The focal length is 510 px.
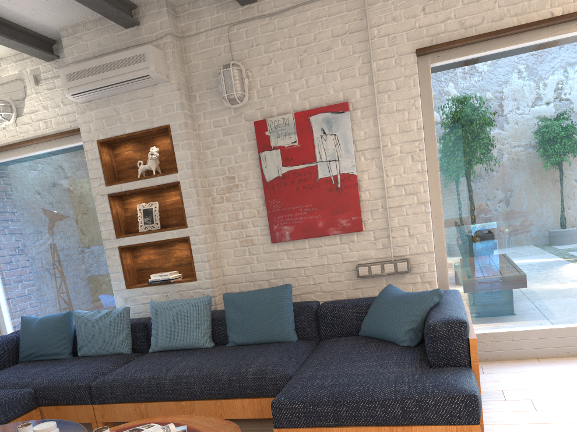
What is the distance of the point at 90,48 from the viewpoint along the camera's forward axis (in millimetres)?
4366

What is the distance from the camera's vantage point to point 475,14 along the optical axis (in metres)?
3.75

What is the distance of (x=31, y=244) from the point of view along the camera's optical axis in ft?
16.2

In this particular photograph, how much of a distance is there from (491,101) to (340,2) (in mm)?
1286

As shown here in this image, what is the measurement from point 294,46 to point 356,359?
2433mm

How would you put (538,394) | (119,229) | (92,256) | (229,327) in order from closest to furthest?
1. (538,394)
2. (229,327)
3. (119,229)
4. (92,256)

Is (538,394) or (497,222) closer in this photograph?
(538,394)

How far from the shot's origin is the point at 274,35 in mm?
4132

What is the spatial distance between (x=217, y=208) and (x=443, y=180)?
71.0 inches

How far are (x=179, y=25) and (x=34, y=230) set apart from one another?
2331 millimetres

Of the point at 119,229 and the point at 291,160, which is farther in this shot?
the point at 119,229

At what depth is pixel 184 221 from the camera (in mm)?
4388

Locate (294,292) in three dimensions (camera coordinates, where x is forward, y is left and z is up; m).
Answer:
(4.14, -0.05, -0.62)

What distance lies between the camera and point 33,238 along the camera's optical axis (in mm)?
4937

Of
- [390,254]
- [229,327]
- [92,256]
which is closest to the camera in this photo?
[229,327]

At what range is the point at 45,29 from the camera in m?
4.41

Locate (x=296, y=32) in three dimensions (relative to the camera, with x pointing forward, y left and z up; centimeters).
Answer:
(409, -6, 133)

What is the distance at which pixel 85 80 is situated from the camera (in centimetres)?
416

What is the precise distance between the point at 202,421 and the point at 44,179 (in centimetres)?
355

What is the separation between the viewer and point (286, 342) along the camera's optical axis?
3.51 metres

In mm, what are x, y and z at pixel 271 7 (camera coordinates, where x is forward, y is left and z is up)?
(4134, 128, 1519)

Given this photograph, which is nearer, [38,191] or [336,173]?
[336,173]

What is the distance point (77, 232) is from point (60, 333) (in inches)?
42.1
